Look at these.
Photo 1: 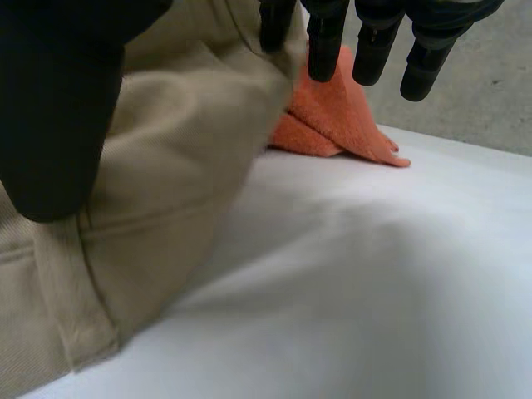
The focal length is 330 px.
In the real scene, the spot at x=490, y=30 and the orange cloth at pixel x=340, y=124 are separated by 366 mm, point to point.
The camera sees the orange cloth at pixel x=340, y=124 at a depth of 339 mm.
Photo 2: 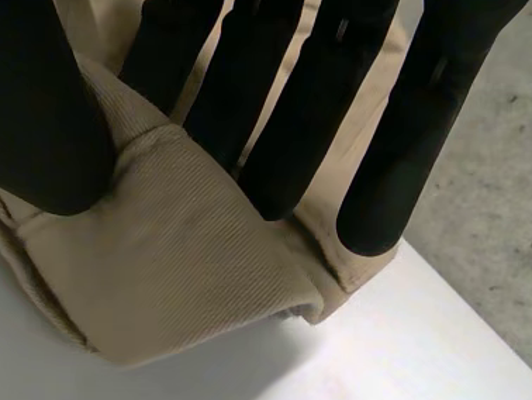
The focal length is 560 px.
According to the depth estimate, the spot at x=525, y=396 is 465 mm from the camera.
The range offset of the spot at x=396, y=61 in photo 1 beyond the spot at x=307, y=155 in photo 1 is 287 mm.
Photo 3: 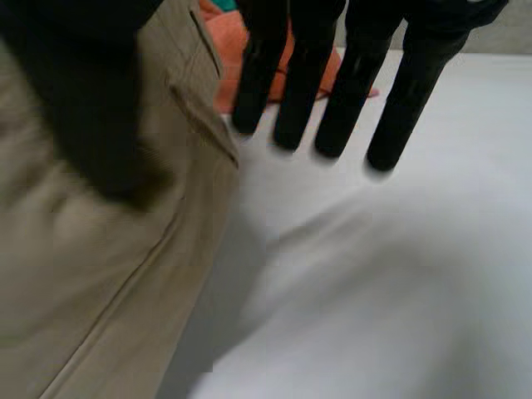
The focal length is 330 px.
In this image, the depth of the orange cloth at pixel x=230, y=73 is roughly 439 mm.
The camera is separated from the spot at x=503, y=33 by 532 mm.
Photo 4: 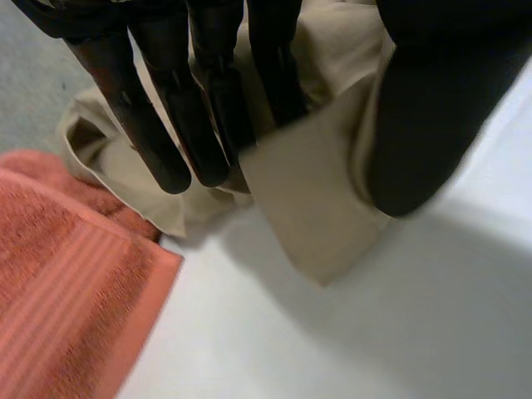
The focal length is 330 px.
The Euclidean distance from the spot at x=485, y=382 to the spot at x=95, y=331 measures 184 mm.
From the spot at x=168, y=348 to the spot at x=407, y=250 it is 139 mm.
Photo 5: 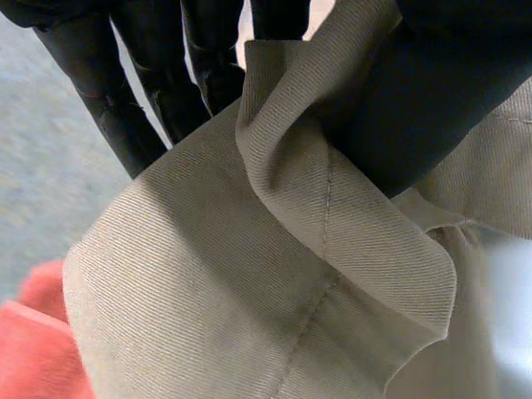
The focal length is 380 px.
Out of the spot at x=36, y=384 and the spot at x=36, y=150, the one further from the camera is the spot at x=36, y=150.
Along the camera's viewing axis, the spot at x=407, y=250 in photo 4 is 156 mm out.
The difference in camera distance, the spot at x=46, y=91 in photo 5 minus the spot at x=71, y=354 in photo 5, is 290 mm.
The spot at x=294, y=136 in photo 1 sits 353 mm from the camera.
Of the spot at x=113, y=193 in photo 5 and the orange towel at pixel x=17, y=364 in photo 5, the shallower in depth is the orange towel at pixel x=17, y=364 in photo 5.
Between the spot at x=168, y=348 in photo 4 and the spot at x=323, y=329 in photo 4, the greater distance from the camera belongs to the spot at x=168, y=348 in photo 4.
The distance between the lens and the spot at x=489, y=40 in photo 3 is 551 mm.
